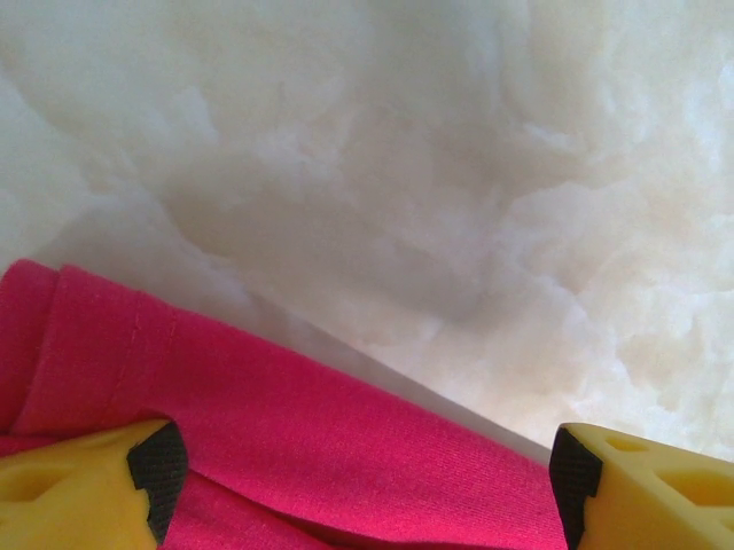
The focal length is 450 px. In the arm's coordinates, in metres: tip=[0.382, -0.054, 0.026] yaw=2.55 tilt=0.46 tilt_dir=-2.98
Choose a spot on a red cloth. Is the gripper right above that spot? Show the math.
Red cloth: pixel (310, 458)
Where the gripper would land: (346, 420)
Gap right in the picture ≈ -0.009 m
Gap up in the picture ≈ -0.008 m
Picture right, in the arm's axes = (cos(yaw), sin(yaw)) = (cos(2.55), sin(2.55)) = (-0.830, 0.558)
Picture up, in the arm's axes = (-sin(yaw), cos(yaw)) = (-0.558, -0.830)
Move = gap right × picture right + gap up × picture up = -0.009 × (-0.830, 0.558) + (-0.008) × (-0.558, -0.830) = (0.012, 0.002) m
Goal = tip + move = (0.382, -0.054) + (0.012, 0.002) = (0.394, -0.052) m
Length of the move = √(0.012² + 0.002²) = 0.012 m
Lined up (within 0.02 m)? 0.012 < 0.02, so yes
